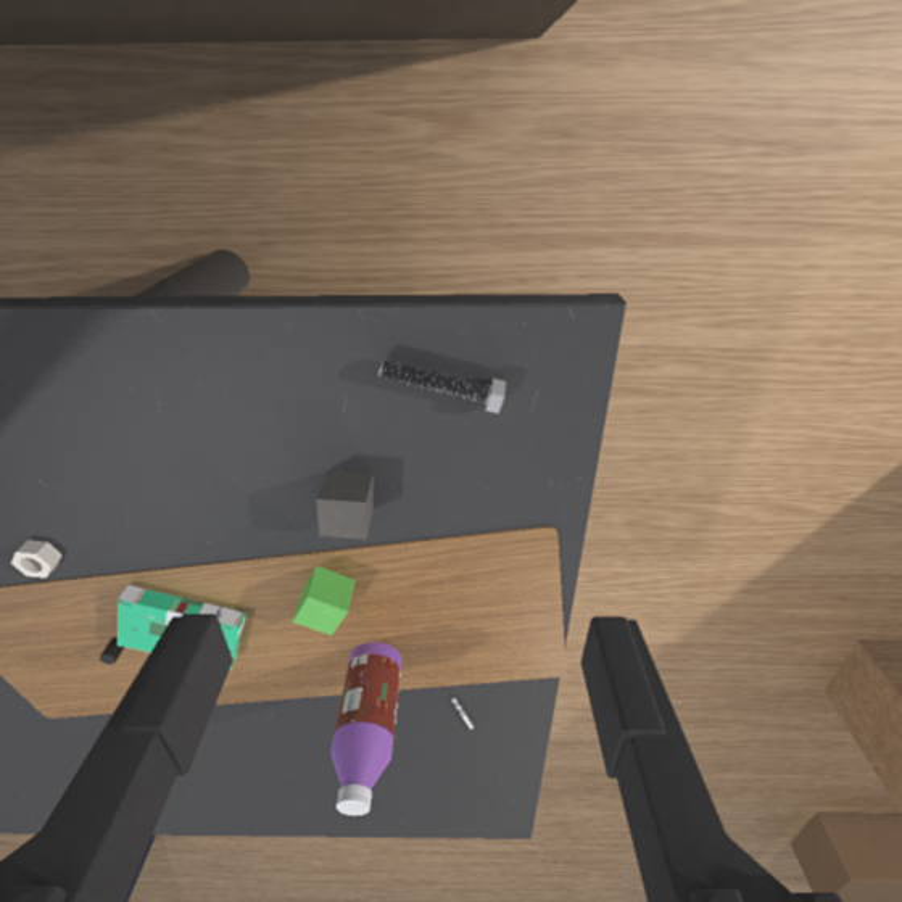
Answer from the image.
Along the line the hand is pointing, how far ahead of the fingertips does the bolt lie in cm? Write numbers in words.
twenty-eight centimetres
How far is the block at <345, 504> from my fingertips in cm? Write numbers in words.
thirty-one centimetres
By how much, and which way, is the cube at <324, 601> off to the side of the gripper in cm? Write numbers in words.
left by eleven centimetres
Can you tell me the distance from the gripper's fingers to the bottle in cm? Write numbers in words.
forty-five centimetres
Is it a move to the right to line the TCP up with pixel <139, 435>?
no
